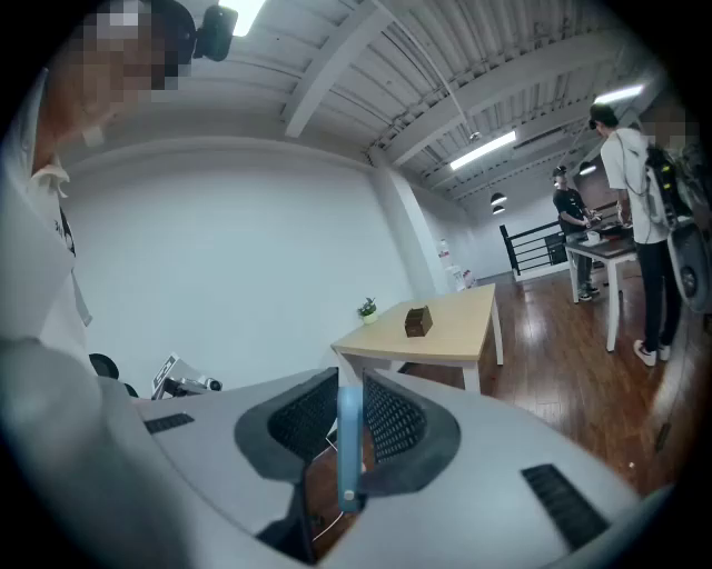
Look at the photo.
So how far away from us is point (272, 281) in this picture in cm? Round it. Just the number. Answer: 107
I'd like the distance from the camera to point (423, 335). Give it in cm. Round it. Just the number. Answer: 79
What is the Euclidean distance between point (445, 352) and point (228, 300) in cm? Round it. Just the number. Answer: 117
Who is nearer to the camera, point (290, 337) or point (228, 300)? Answer: point (228, 300)
What distance is point (445, 352) from the camera at in cm? Round it. Just the number. Answer: 58
Find the distance between point (484, 277) and the camera. Give it in cm. Round it. Just the number. Answer: 449
From point (484, 277), how far is point (464, 276) in cm? Round it. Just the number. Answer: 231
